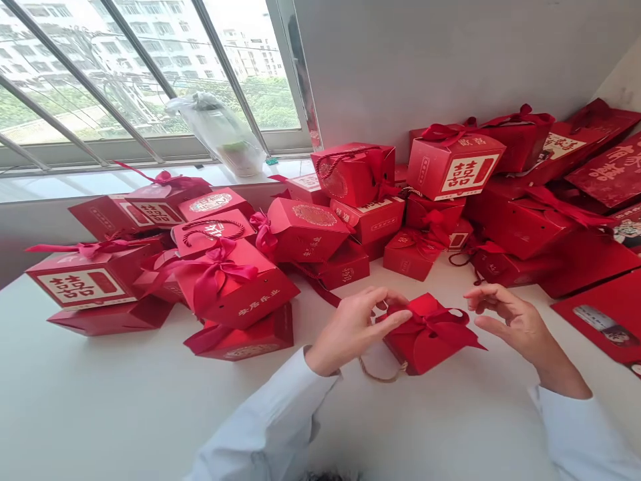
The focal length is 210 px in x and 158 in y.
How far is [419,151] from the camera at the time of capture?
0.290 metres

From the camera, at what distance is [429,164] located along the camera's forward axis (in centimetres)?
28.0

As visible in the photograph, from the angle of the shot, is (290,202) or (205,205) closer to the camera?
(290,202)

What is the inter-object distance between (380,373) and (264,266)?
25.4 centimetres

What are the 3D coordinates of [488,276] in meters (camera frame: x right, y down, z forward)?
(0.316, 0.091, 0.345)

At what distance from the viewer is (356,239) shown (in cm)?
36.3

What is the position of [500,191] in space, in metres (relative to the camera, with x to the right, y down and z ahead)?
(0.300, -0.111, 0.302)

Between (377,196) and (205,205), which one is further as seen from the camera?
(205,205)

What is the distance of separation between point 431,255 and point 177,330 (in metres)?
0.467

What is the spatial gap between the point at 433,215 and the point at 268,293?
0.884 ft

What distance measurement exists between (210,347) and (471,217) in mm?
489

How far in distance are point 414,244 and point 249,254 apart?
25.5 cm

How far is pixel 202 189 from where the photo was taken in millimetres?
449

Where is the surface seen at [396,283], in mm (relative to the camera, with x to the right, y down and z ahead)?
(149, 113, 398)

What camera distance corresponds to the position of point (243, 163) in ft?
1.593

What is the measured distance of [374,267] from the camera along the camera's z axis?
0.437 m

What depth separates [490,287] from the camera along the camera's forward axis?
0.711ft

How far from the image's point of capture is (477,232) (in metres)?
0.361

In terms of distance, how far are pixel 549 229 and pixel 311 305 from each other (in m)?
0.439

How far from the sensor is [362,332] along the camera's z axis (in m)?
0.210
